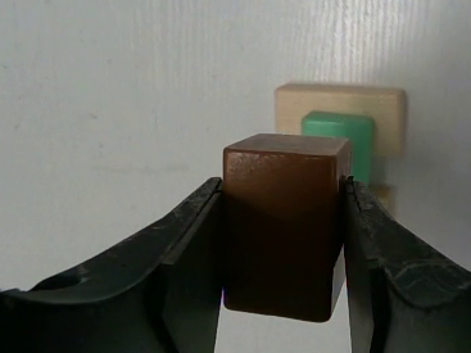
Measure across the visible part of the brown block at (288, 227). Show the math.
Real size ≈ 3.0 cm
Opposite edges: (226, 224), (340, 230)
Size in the image = √((340 - 226)² + (230 - 224)²) = 114 px
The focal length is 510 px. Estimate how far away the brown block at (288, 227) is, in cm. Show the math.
Depth = focal length · real size / size in the image = 510 · 3.0 / 114 = 13.4 cm
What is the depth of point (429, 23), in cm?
22.6
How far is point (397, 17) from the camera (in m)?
0.229
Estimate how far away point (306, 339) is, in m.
0.286
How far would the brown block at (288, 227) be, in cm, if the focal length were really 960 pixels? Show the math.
Depth = focal length · real size / size in the image = 960 · 3.0 / 114 = 25.3 cm
